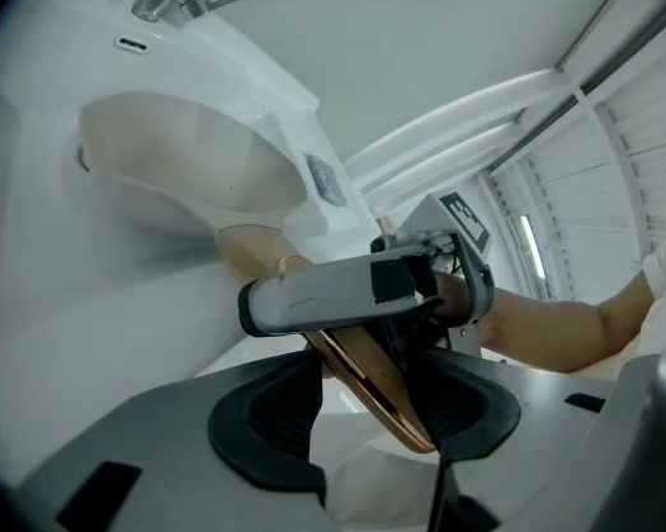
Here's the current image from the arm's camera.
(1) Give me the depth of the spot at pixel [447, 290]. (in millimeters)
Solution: 107 millimeters from the camera.
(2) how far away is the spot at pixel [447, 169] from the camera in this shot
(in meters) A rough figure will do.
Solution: I'd say 1.75 meters.
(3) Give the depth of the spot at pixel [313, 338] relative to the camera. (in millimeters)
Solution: Roughly 97 millimeters.
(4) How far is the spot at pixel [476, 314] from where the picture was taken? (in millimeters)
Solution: 93 millimeters from the camera.
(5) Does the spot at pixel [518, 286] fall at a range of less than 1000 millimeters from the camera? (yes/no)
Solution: No.
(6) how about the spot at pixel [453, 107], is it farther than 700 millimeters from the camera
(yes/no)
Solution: Yes.
